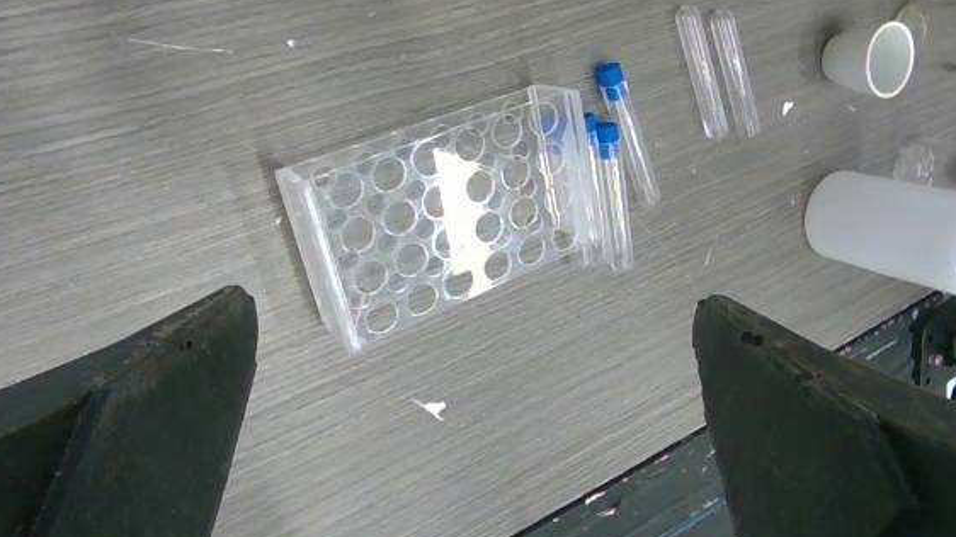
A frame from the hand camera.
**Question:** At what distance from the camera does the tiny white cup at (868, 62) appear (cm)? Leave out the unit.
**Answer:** 42.6

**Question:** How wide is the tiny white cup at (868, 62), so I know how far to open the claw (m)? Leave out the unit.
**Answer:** 0.052

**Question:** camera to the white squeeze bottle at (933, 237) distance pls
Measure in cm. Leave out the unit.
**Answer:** 41.3

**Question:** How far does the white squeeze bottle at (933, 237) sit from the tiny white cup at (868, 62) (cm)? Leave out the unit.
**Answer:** 10.7

